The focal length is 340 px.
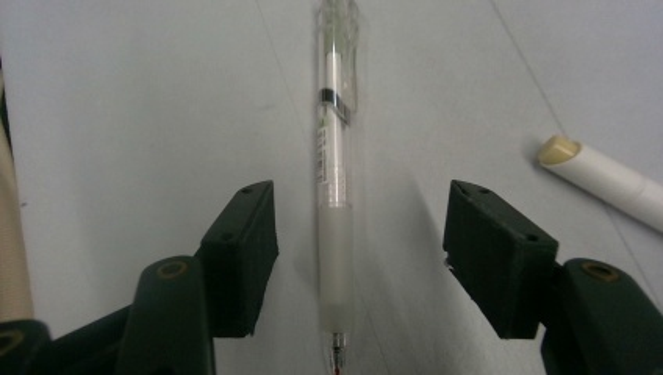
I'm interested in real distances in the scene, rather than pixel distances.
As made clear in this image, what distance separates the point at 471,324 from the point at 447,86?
0.087m

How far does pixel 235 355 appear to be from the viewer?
0.368 feet

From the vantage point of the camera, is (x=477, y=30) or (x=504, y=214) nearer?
(x=504, y=214)

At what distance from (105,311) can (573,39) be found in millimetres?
202

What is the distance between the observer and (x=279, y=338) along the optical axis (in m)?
0.113

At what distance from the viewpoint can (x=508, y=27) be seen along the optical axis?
5.37 inches

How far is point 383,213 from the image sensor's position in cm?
12.1

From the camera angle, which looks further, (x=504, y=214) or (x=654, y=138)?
(x=654, y=138)

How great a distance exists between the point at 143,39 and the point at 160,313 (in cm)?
12.7

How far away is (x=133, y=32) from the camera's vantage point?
0.457 feet

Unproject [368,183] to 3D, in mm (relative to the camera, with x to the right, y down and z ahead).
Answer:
(14, -1, 124)

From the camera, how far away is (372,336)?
0.370ft

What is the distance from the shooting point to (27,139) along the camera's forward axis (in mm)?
130

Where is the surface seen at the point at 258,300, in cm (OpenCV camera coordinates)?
(-1.7, 2.7, 7.9)

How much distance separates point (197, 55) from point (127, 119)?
0.037 meters

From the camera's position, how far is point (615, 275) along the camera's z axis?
62 mm

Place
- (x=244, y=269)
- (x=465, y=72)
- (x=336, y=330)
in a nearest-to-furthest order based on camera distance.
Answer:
(x=244, y=269) → (x=336, y=330) → (x=465, y=72)
